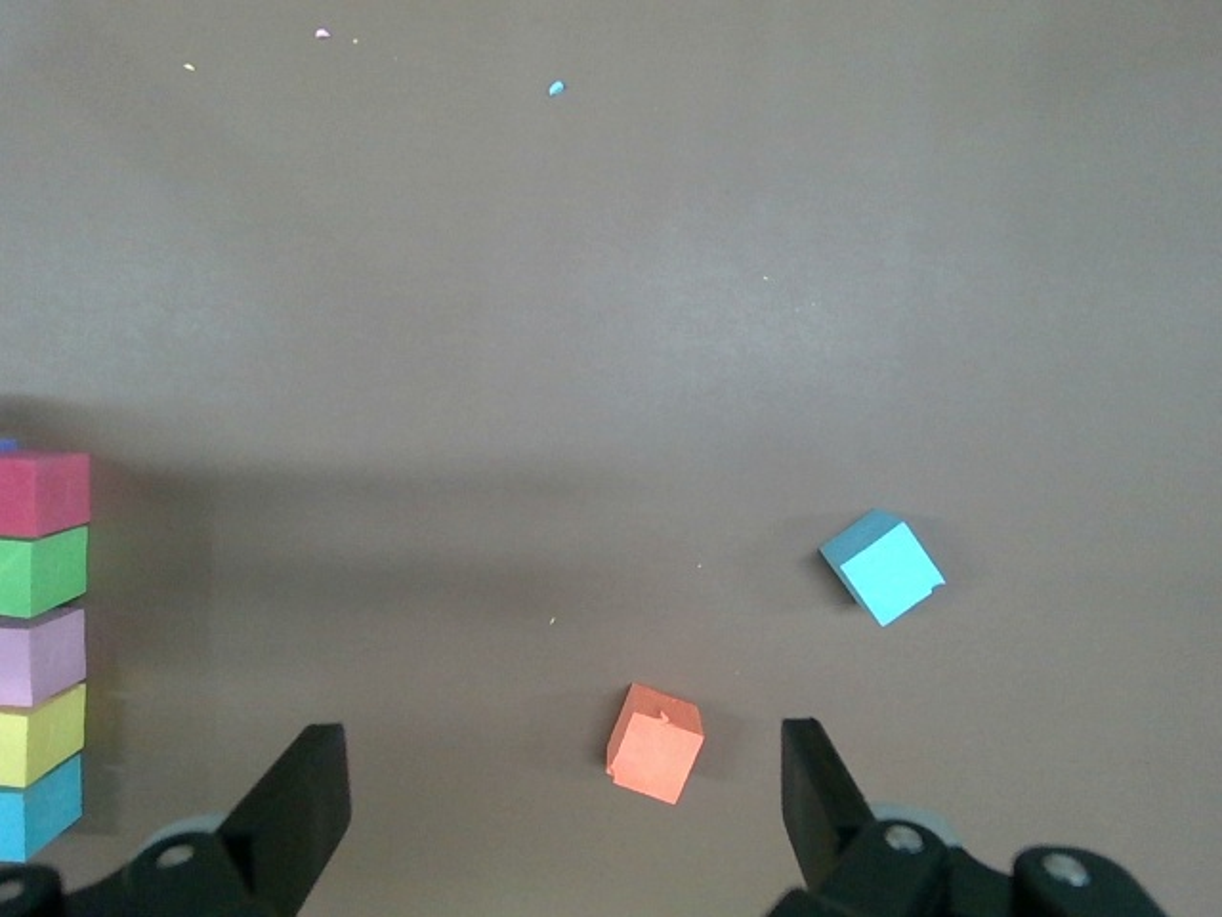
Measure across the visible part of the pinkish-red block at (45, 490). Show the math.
Actual span ≈ 6.2 cm
Endpoints: (45, 453), (45, 533)
Span in pixels = 533 - 453 = 80 px
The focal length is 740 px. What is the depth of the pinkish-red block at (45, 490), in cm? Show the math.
Distance = focal length · actual span / span in pixels = 740 · 6.2 / 80 = 57.4 cm
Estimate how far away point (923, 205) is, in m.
0.580
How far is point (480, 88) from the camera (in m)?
0.573
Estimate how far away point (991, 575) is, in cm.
61.3
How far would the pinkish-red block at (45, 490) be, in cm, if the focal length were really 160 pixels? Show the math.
Distance = focal length · actual span / span in pixels = 160 · 6.2 / 80 = 12.4 cm
